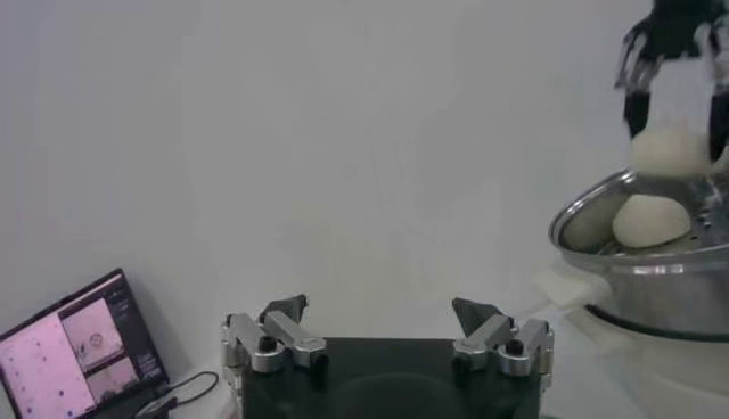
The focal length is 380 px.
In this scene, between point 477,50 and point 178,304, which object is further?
point 178,304

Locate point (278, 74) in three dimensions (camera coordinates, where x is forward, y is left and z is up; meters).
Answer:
(0.697, 0.163, 0.255)

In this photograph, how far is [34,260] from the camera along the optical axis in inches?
32.24

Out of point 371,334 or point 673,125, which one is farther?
point 371,334

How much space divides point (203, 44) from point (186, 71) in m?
0.060

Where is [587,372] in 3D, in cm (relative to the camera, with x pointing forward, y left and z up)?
(50.9, -30.3, -22.1)

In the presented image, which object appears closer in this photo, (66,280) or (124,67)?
(124,67)

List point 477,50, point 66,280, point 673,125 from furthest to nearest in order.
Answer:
point 66,280
point 477,50
point 673,125

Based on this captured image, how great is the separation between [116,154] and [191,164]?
16.7 cm

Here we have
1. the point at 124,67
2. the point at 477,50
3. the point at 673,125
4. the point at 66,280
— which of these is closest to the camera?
the point at 673,125

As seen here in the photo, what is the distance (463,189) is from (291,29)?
430mm

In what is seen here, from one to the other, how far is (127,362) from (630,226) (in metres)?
0.920

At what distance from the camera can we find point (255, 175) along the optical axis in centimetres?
73.0

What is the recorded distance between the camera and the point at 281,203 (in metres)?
0.731

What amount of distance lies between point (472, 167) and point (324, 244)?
313 mm

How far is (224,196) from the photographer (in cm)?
74.4

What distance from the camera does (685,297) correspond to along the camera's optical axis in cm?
27.5

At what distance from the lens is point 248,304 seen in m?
0.769

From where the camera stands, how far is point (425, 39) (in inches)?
25.72

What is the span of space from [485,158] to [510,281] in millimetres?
233

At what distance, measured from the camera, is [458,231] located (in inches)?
27.39

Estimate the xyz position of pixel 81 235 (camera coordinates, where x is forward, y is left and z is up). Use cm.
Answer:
(79.6, 61.1, -5.1)

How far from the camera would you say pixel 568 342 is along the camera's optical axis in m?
0.581
